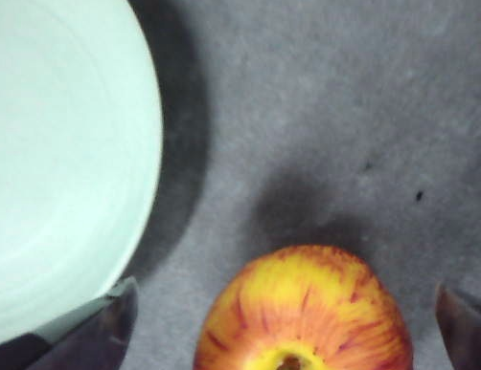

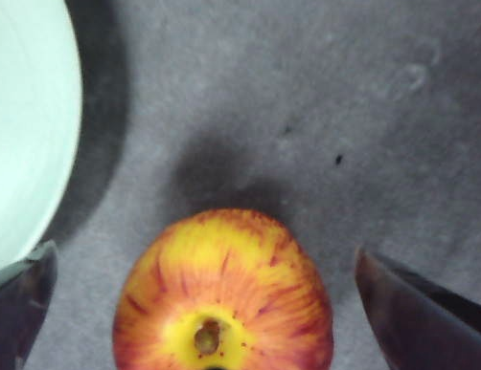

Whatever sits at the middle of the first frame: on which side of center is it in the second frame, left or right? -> Left.
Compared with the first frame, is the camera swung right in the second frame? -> Yes.
